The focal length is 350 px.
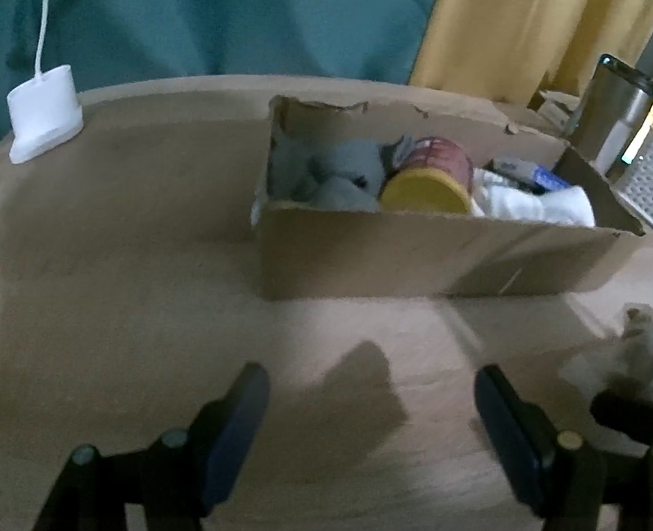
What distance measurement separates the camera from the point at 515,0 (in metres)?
0.332

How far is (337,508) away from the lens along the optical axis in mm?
121

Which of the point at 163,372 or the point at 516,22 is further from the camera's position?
the point at 516,22

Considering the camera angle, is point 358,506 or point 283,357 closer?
point 358,506

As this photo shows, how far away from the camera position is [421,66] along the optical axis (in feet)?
1.472

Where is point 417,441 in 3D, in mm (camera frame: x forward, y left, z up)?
(144, -41, -82)

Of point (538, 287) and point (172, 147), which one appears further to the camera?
point (172, 147)

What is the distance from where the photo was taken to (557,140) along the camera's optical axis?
0.244 metres

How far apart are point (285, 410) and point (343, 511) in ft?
0.175

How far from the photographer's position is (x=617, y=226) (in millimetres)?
196

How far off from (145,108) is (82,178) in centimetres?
14.6

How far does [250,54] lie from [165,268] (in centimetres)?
36.6

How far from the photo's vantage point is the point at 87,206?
22.9 centimetres

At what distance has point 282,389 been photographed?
157mm

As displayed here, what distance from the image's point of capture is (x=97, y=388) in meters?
0.143

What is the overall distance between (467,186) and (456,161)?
0.79 inches

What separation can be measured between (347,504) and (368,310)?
104mm

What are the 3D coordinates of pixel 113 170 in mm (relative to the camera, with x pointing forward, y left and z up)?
(261, 194, 85)

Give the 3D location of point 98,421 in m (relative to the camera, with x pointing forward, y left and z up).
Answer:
(0.132, 0.116, -0.074)

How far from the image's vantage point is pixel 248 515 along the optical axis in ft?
0.380

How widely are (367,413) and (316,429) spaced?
0.084 ft

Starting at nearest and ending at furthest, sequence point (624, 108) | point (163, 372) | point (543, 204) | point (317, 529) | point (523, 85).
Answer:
point (317, 529) → point (163, 372) → point (543, 204) → point (624, 108) → point (523, 85)

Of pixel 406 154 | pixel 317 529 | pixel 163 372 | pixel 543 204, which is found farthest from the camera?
pixel 406 154
